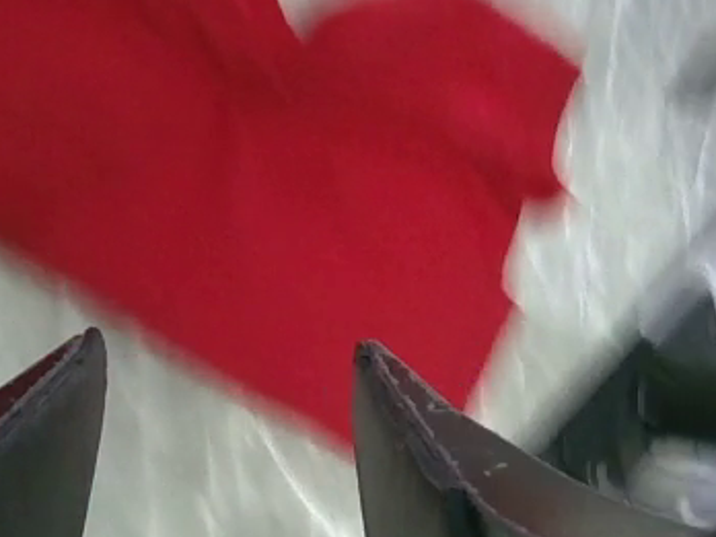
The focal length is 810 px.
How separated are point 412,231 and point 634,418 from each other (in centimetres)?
23.2

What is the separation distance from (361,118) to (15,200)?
0.175 m

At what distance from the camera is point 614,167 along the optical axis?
55.4cm

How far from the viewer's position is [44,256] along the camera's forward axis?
0.975 feet

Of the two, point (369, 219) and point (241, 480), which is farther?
point (369, 219)

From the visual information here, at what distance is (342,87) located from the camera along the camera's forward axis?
392 mm

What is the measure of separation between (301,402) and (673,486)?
30.5 cm

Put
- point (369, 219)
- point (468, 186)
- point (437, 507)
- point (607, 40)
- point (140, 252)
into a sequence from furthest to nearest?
point (607, 40) → point (468, 186) → point (369, 219) → point (140, 252) → point (437, 507)

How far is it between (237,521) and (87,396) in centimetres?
24.7

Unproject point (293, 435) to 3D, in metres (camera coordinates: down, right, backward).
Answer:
(0.079, -0.031, -0.381)

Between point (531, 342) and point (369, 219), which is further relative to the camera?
point (531, 342)

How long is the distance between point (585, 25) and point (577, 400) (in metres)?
0.239

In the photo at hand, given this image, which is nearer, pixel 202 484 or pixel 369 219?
pixel 202 484

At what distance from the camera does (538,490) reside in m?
0.084

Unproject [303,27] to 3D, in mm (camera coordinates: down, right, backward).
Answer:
(-116, -27, -385)

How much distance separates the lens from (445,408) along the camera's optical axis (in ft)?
0.355

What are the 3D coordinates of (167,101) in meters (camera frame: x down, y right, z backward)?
(-0.070, -0.080, -0.332)

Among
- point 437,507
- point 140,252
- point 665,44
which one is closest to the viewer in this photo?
point 437,507

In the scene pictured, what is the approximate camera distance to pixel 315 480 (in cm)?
39.1

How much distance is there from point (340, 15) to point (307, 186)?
0.092 meters

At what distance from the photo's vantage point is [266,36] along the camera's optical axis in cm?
36.2

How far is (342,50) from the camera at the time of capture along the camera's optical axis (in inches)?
15.58

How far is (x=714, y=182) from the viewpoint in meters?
0.640
